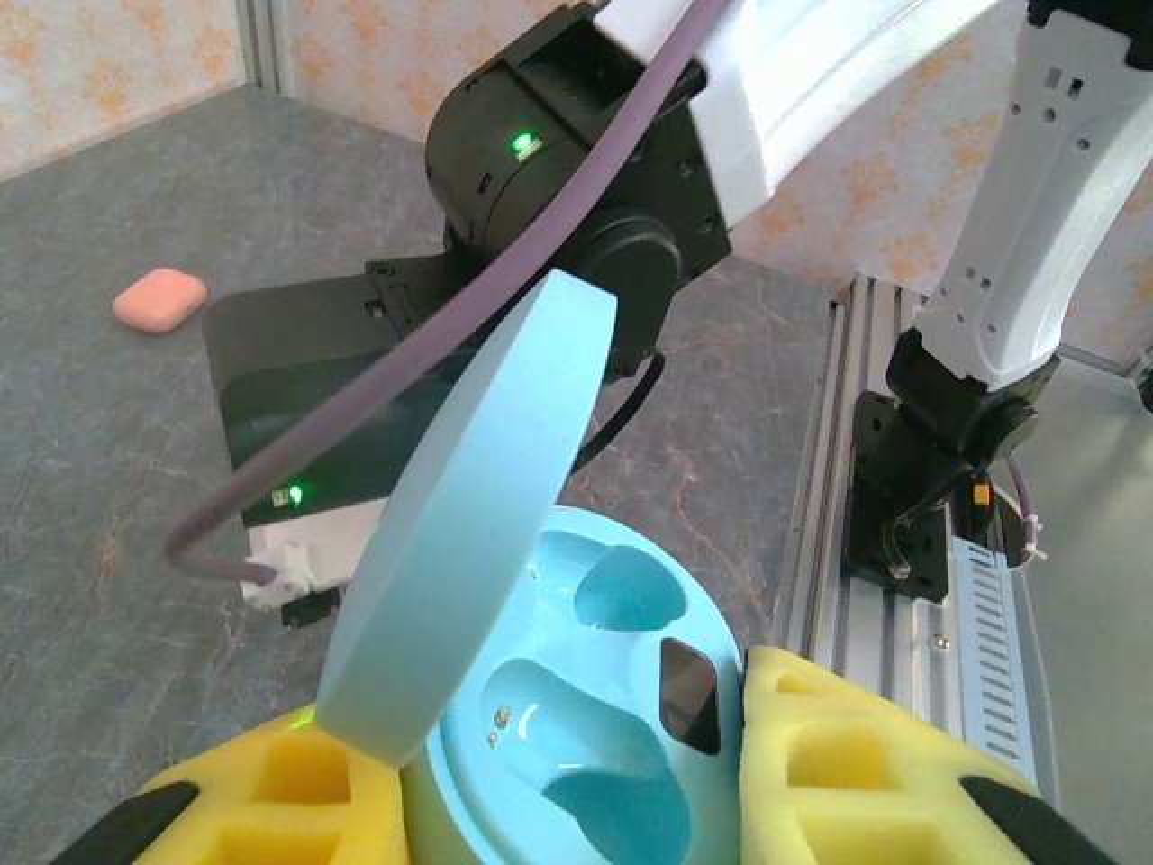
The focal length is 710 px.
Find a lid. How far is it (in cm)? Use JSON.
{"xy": [478, 487], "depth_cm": 6.2}
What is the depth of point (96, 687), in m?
0.333
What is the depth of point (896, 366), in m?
0.473
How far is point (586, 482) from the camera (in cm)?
48.1
